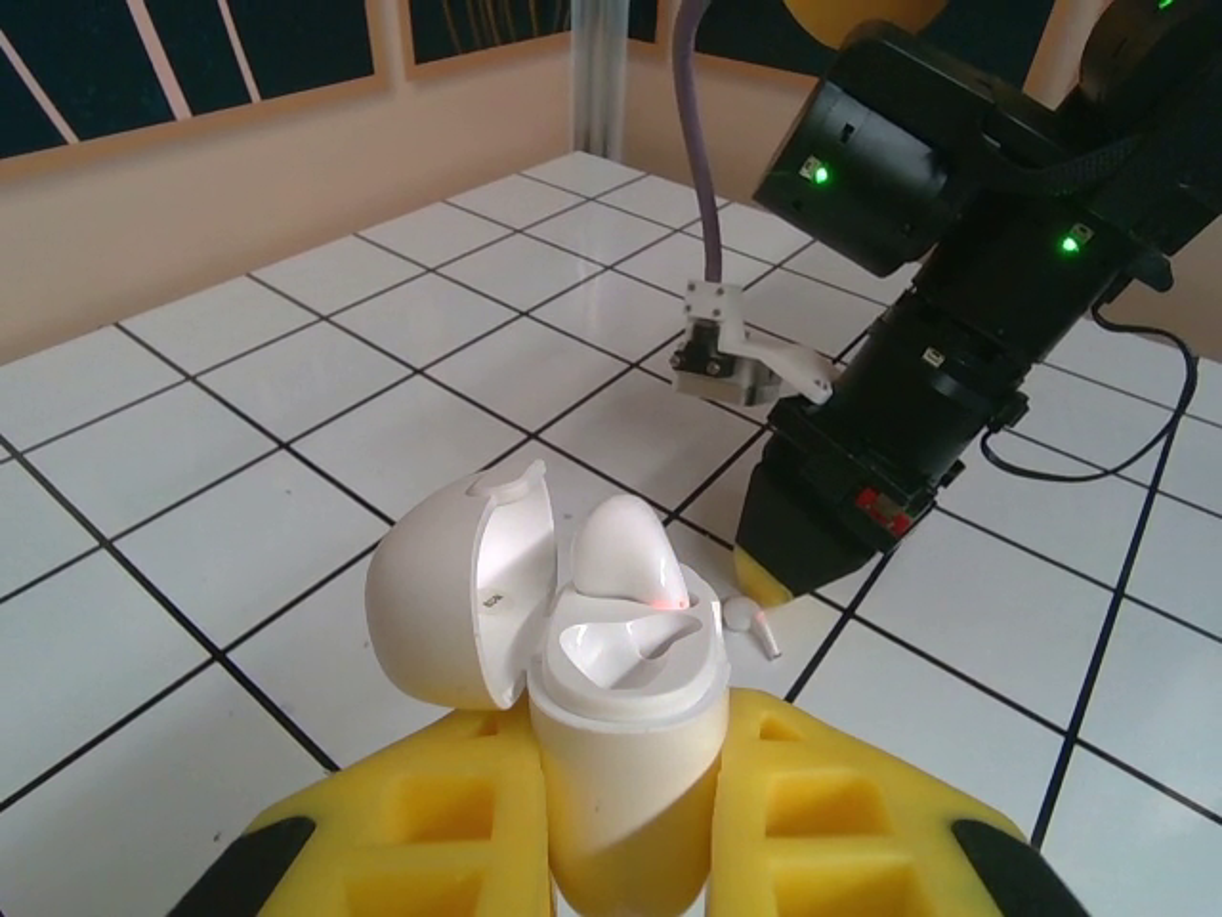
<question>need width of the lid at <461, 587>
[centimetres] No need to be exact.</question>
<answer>2cm</answer>
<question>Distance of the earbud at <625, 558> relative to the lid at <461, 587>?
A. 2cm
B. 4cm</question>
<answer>A. 2cm</answer>
